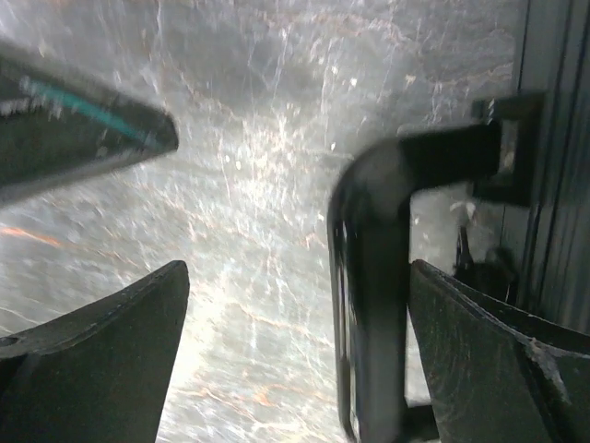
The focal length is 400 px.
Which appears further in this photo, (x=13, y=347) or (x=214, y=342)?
(x=214, y=342)

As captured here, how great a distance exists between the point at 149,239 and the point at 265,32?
15.0 cm

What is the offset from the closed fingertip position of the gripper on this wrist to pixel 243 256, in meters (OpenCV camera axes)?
(-0.032, 0.004, 0.098)

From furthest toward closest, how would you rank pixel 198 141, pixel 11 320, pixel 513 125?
pixel 11 320
pixel 198 141
pixel 513 125

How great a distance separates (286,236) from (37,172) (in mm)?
140

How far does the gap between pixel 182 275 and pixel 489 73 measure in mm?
153

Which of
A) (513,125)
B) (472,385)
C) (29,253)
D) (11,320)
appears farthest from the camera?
(11,320)

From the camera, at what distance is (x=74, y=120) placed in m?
0.115

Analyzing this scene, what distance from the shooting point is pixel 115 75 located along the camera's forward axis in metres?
0.227

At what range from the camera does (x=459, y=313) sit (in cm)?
9.9

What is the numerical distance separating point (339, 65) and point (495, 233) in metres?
0.113

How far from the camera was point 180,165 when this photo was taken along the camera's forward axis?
9.34 inches

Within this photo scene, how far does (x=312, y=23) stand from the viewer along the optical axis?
0.186 m

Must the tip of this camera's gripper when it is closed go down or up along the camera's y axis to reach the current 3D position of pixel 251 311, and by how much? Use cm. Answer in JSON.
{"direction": "down", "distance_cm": 4.2}

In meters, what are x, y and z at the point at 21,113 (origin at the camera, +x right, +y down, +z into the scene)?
(-0.076, -0.030, 0.111)

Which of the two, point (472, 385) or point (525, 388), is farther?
point (472, 385)

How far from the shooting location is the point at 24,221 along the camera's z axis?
0.295m

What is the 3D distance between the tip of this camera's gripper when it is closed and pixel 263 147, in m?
0.091

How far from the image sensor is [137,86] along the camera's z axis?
0.226 meters

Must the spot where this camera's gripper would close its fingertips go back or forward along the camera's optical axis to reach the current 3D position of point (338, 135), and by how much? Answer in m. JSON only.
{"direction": "forward", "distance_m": 0.053}

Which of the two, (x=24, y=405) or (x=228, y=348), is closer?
(x=24, y=405)

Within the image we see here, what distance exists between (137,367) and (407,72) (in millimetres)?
161

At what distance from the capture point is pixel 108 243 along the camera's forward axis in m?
0.278

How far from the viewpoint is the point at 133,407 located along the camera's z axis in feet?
0.330

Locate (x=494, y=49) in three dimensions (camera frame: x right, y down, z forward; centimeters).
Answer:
(8.5, -7.3, 16.8)

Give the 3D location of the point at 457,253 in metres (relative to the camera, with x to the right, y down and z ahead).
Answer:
(0.084, 0.017, 0.205)

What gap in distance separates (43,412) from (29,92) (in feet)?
0.286
